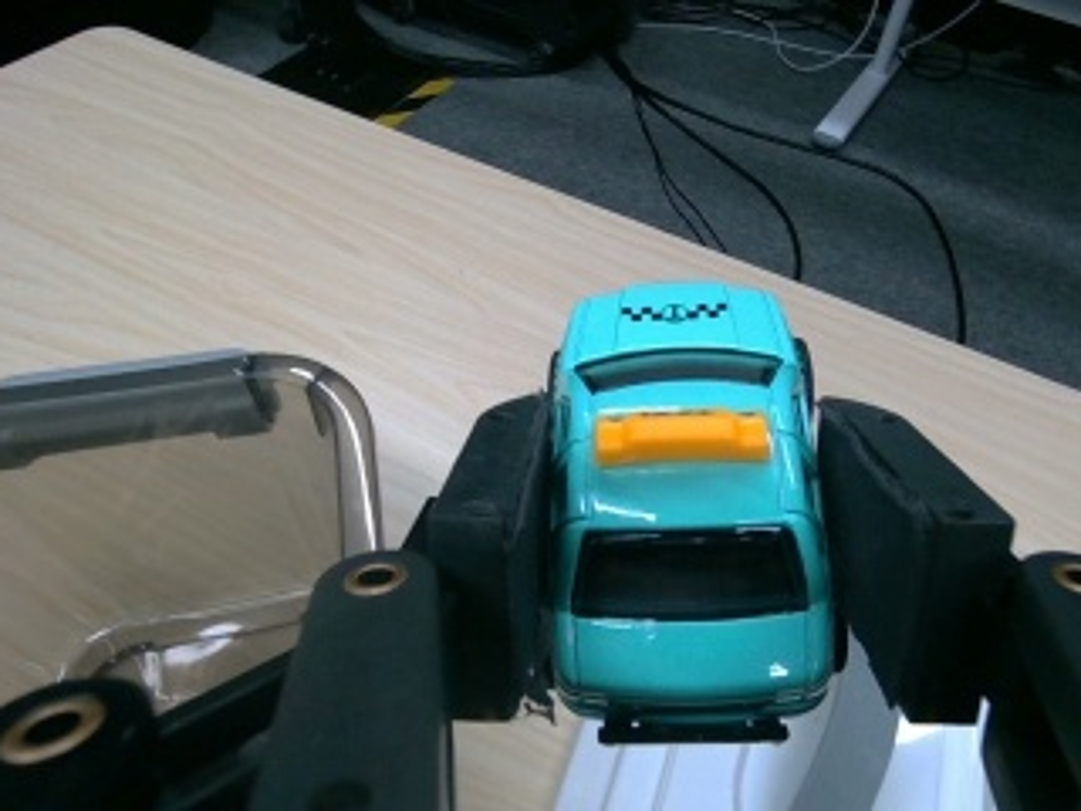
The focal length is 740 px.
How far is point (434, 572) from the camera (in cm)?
6.8
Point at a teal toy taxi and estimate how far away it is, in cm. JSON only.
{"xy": [684, 508], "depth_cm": 8.7}
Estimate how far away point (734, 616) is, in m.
0.084
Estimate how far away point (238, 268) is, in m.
0.431
